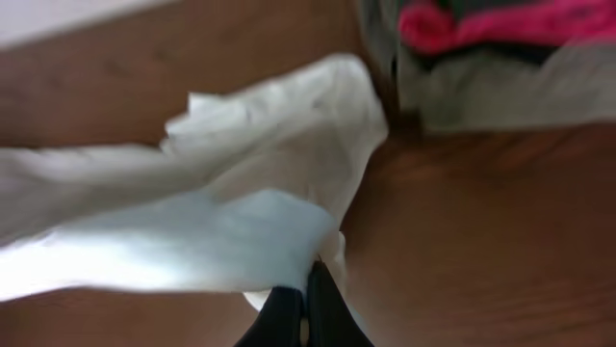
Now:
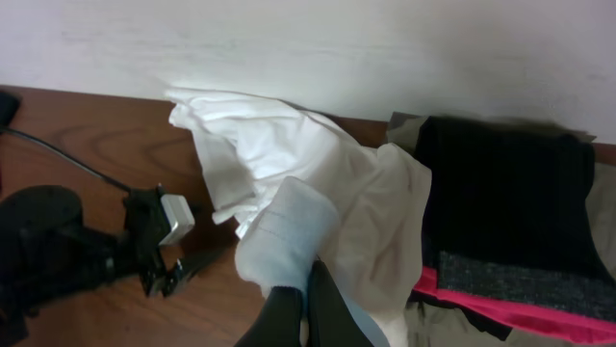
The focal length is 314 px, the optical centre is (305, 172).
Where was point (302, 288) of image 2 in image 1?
on the gripper
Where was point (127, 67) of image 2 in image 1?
out of view
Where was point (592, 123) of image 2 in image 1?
out of view
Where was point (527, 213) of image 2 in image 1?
out of view
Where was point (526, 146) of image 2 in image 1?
out of view
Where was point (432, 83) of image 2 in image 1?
out of view
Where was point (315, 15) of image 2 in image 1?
out of view
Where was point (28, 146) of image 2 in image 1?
out of view
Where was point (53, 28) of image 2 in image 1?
out of view
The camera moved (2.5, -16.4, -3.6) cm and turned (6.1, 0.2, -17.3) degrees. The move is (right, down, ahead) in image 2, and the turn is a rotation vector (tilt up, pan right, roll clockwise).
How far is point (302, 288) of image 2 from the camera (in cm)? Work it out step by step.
In image 1: it moves with the camera, so can't triangulate
Depth by eye ~ 8.1 cm
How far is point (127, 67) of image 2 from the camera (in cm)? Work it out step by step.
In image 1: out of view, so can't triangulate
Depth by eye ~ 50.6 cm
